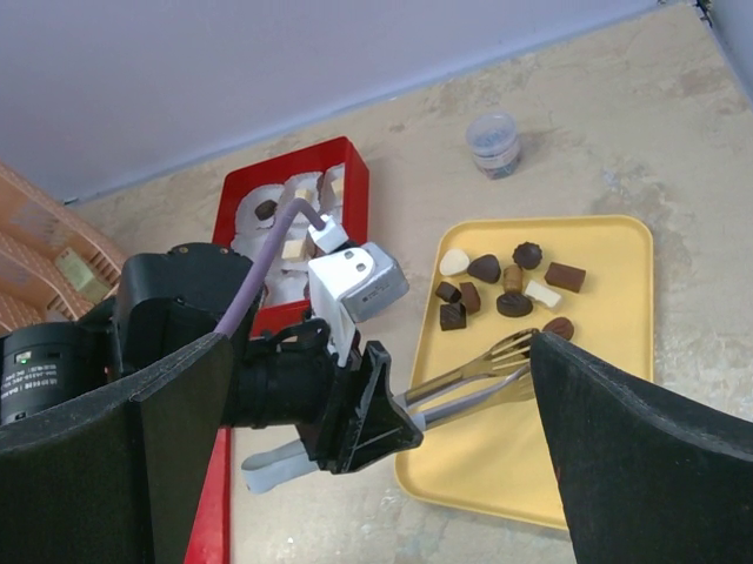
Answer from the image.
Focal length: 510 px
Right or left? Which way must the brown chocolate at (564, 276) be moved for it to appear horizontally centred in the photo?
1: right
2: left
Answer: 2
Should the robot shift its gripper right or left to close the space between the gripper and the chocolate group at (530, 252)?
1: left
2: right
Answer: 2
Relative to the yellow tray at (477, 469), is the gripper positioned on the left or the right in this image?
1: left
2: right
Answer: 1
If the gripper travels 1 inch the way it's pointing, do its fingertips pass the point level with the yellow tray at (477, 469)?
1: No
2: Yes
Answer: 1
